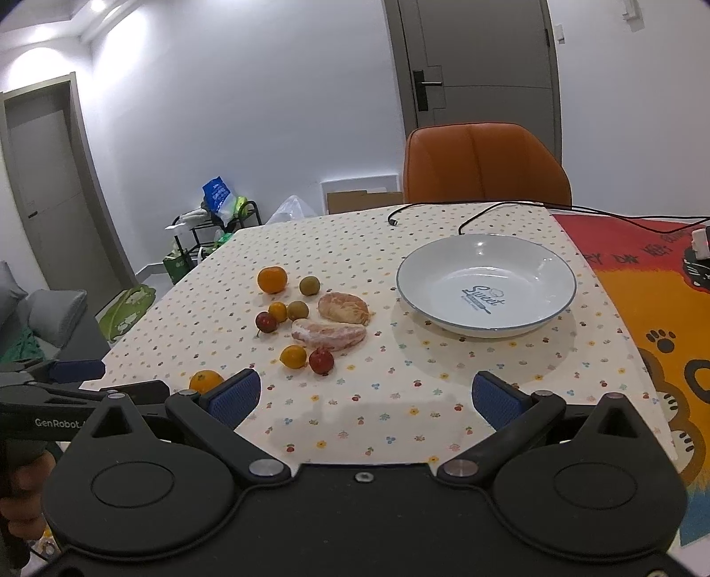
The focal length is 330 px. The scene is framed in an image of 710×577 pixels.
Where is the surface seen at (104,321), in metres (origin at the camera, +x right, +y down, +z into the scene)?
(-2.080, 0.225, 2.034)

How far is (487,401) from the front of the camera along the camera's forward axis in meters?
0.114

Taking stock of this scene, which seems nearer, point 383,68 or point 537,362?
point 537,362

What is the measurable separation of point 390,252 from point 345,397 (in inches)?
11.13

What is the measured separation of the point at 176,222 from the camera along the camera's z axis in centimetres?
200.9

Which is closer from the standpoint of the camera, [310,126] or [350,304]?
[350,304]

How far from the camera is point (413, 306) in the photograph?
32.6 cm

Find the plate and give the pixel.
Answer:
[550,311]

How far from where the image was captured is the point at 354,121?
1.679 metres

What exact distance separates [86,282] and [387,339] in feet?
9.433

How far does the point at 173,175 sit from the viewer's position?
2.025 m

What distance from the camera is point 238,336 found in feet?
1.294

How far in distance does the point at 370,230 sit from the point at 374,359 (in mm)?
340

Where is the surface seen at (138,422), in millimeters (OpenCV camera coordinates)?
(-57, 33, 64)

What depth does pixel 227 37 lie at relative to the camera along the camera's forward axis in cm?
144.2

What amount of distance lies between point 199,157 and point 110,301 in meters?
1.543

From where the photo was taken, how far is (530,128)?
1.501 metres

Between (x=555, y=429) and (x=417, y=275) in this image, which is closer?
(x=555, y=429)
